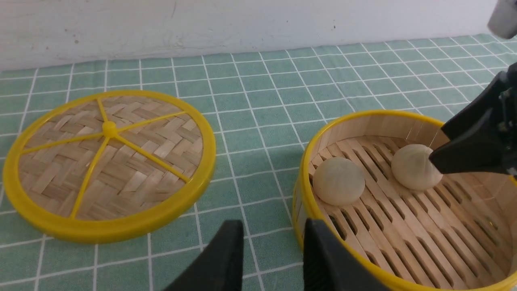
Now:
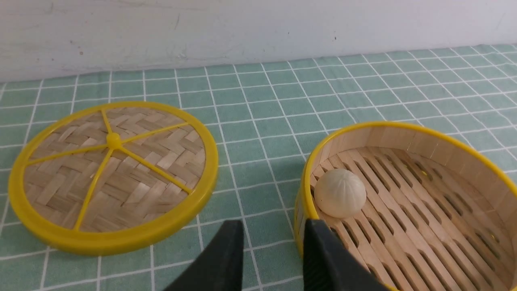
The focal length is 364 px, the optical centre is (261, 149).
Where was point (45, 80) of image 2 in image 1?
[39, 69]
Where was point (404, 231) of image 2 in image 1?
[403, 219]
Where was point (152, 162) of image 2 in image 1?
[149, 150]
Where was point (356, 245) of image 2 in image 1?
[354, 233]
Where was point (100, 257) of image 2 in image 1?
[97, 245]
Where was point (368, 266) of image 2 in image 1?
[367, 253]
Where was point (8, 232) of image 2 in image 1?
[3, 220]
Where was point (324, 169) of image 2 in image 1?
[322, 158]
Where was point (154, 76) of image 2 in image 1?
[151, 65]
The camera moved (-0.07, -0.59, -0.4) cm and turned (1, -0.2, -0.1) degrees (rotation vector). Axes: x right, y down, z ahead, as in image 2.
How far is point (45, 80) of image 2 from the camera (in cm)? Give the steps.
In image 1: (39, 69)
Lens distortion: small
With the camera's turn undone = (39, 69) rotated by (-1, 0.2, 0.1) degrees = (42, 75)
Disparity in y = 75 - 80 = -5 px, too small to triangulate
Estimated depth ≈ 56.4 cm
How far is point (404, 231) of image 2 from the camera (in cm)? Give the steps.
In image 1: (403, 219)
Lens distortion: small
With the camera's turn undone = (403, 219) rotated by (-1, 0.2, 0.1) degrees = (405, 226)
Disparity in y = 226 - 231 = -5 px, too small to triangulate
Estimated depth ≈ 38.6 cm
